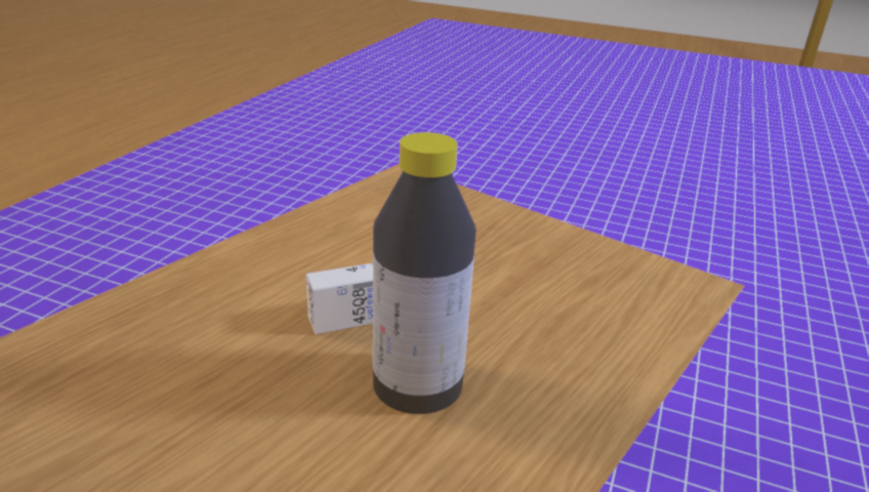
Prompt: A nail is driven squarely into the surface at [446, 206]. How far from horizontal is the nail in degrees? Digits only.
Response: 26

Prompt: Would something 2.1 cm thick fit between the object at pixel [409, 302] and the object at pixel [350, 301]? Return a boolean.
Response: true

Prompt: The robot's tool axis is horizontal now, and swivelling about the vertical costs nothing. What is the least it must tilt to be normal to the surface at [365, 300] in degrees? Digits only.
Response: 0

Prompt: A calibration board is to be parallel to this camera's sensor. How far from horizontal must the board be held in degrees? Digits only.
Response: 60

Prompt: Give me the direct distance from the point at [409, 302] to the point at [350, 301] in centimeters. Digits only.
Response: 10.8

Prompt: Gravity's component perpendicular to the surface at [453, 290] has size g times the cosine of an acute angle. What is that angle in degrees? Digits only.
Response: 90

